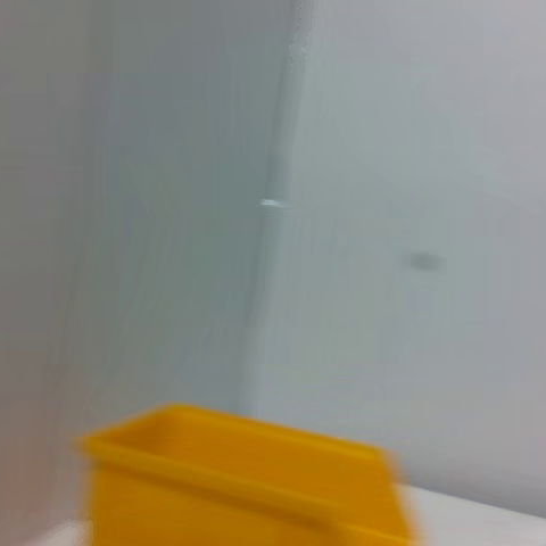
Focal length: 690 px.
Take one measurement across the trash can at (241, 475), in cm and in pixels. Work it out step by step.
Real size ≈ 22.4 cm
Edges: (91, 475), (394, 475)
Apparent size = 394 - 91 = 303 px
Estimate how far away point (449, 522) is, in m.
0.722
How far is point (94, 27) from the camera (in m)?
0.563
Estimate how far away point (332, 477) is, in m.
0.537
